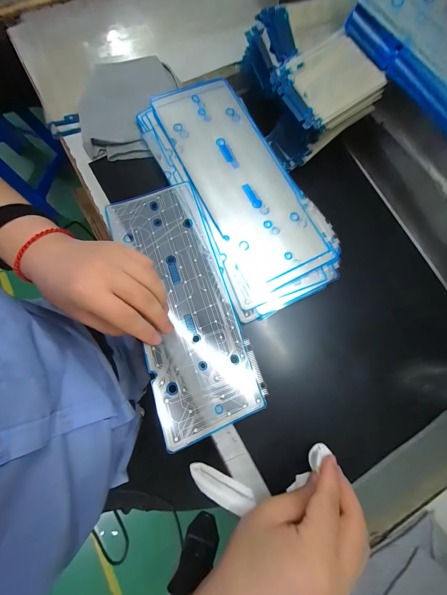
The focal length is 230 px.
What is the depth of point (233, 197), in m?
0.288
